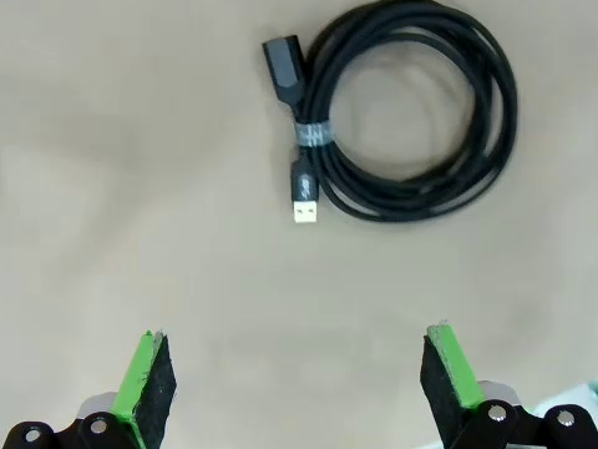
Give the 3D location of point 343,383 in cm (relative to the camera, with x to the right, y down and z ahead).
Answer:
(3.1, 11.2, 30.5)

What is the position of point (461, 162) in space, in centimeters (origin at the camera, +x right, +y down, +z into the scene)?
(9.5, -3.6, 25.1)

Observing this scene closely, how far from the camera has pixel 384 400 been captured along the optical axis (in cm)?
32.1

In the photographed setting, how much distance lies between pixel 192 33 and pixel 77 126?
7.4 cm

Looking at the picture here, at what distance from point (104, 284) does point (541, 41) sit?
0.305 metres

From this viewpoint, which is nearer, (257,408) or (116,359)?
(116,359)

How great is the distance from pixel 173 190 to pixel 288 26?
102 mm

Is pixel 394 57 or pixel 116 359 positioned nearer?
pixel 394 57

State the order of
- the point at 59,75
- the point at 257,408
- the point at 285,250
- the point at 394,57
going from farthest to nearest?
the point at 257,408
the point at 285,250
the point at 394,57
the point at 59,75

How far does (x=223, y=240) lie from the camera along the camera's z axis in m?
0.246

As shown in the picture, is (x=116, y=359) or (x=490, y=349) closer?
(x=116, y=359)

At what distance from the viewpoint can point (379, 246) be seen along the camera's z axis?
26.9 centimetres

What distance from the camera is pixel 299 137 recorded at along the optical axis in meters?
0.219

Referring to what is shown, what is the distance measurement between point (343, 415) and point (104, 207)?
0.738 feet

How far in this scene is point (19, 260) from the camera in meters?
0.223

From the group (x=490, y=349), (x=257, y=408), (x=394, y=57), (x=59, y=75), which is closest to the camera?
(x=59, y=75)

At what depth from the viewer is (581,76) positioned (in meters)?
0.258

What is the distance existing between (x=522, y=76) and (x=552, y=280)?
0.164 m

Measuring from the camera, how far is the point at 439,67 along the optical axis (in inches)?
9.30

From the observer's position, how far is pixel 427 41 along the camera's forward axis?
0.214 m

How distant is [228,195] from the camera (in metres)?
0.237

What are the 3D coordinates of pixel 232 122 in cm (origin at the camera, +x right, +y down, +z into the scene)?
(-3.4, -5.1, 22.4)

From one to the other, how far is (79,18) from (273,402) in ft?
0.871
